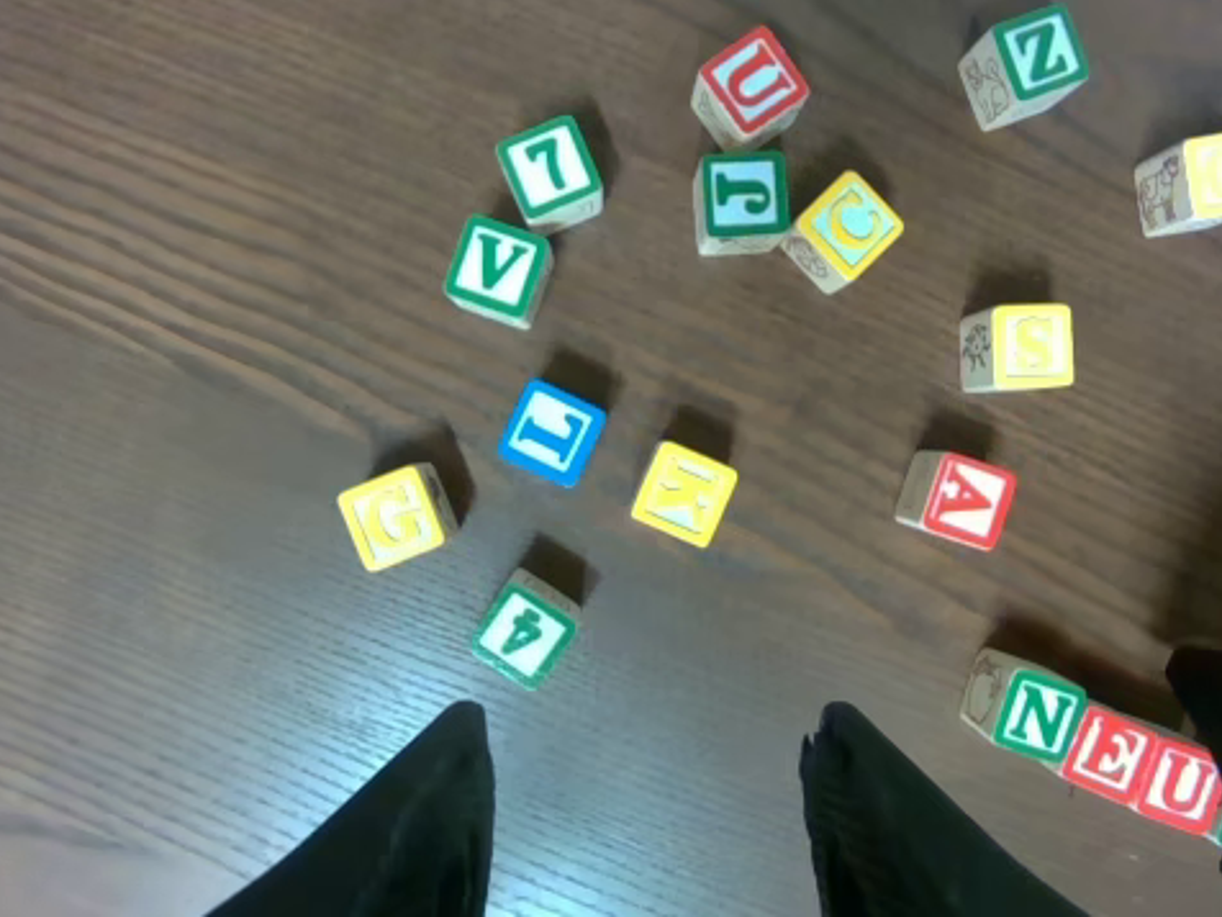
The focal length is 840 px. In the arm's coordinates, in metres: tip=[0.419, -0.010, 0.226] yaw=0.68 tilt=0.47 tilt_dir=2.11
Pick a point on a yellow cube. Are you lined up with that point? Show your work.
Yellow cube: at (684, 491)
Where the gripper would land: (599, 544)
Error right in the picture: about 0.030 m
Error up in the picture: about 0.022 m
Picture right, in the arm's axes = (cos(yaw), sin(yaw)) = (cos(0.68), sin(0.68)) = (0.778, 0.629)
Picture up, in the arm's axes = (-sin(yaw), cos(yaw)) = (-0.629, 0.778)
Move = error right * picture right + error up * picture up = 0.030 * (0.778, 0.629) + 0.022 * (-0.629, 0.778) = (0.010, 0.036) m
New position = tip + move = (0.419, -0.010) + (0.010, 0.036) = (0.429, 0.026) m
Distance to move = sqrt(0.010^2 + 0.036^2) = 0.037 m
Lined up (within 0.02 m)? 0.037 >= 0.02, so no
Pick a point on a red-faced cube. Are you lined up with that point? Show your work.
Red-faced cube: at (748, 86)
Where the gripper would land: (599, 544)
Error right in the picture: about 0.051 m
Error up in the picture: about 0.167 m
Picture right, in the arm's axes = (cos(yaw), sin(yaw)) = (cos(0.68), sin(0.68)) = (0.778, 0.629)
Picture up, in the arm's axes = (-sin(yaw), cos(yaw)) = (-0.629, 0.778)
Move = error right * picture right + error up * picture up = 0.051 * (0.778, 0.629) + 0.167 * (-0.629, 0.778) = (-0.065, 0.162) m
New position = tip + move = (0.419, -0.010) + (-0.065, 0.162) = (0.354, 0.152) m
Distance to move = sqrt((-0.065)^2 + 0.162^2) = 0.175 m
Lined up (within 0.02 m)? 0.175 >= 0.02, so no
